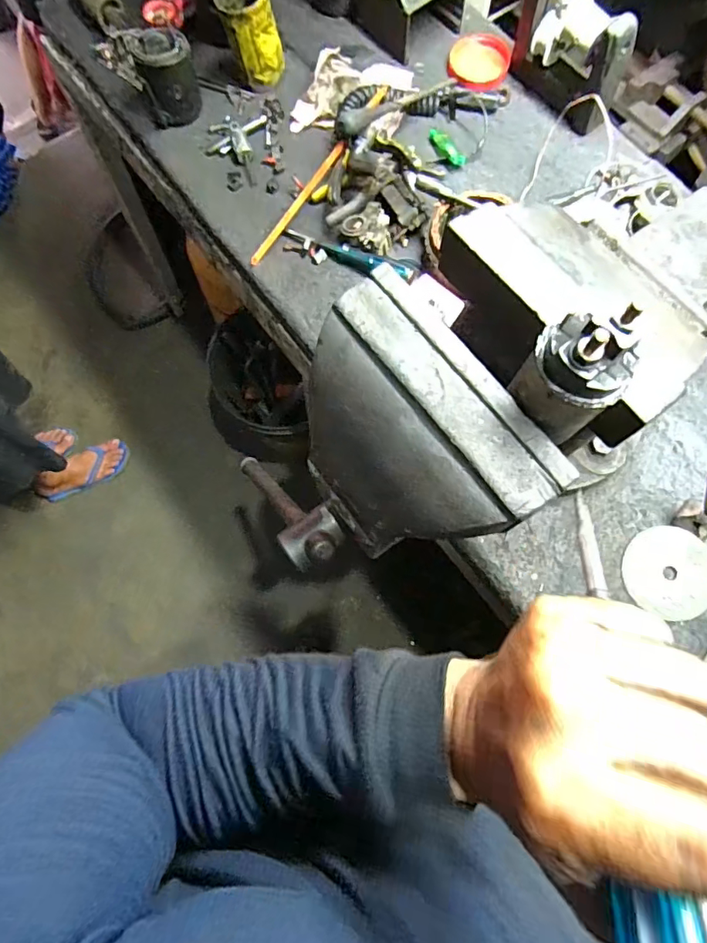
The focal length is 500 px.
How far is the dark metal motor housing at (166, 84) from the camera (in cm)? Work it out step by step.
Edge pixels: (155, 28), (180, 127)
True size ≈ 14.4 cm
Apparent size = √((180 - 155)² + (127 - 28)²) = 102 px
Depth = focal length × true size / apparent size = 500 × 14.4 / 102 = 70.6 cm
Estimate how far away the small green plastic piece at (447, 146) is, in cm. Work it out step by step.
Edge pixels: (430, 130), (460, 167)
True size ≈ 6.7 cm
Apparent size = √((460 - 430)² + (167 - 130)²) = 48 px
Depth = focal length × true size / apparent size = 500 × 6.7 / 48 = 69.8 cm
